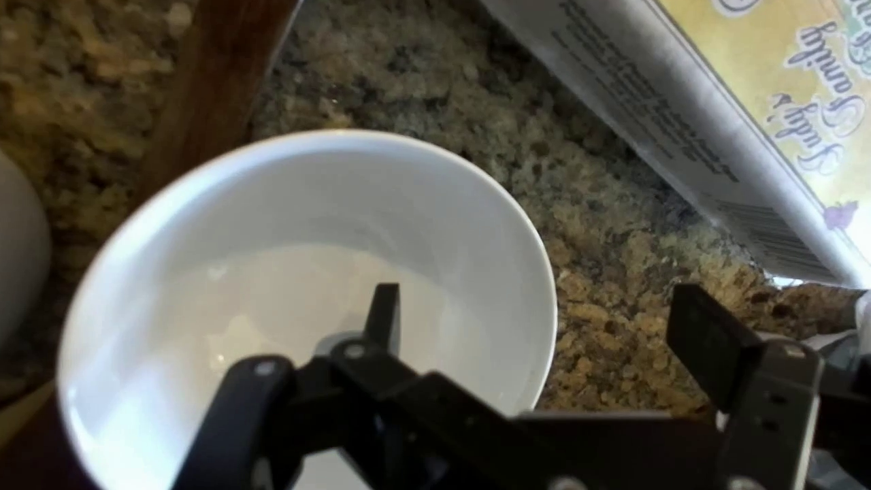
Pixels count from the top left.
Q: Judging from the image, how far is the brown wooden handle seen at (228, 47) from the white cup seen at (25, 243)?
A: Approximately 3.0in.
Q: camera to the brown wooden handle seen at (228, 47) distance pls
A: Approximately 5.5in.
